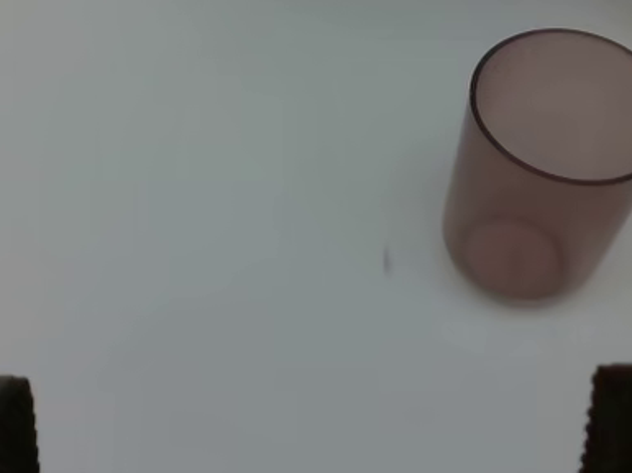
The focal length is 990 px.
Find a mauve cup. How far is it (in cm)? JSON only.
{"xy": [567, 133], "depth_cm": 37.7}
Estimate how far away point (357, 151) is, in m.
0.449
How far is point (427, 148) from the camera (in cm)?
45.1
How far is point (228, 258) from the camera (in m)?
0.415
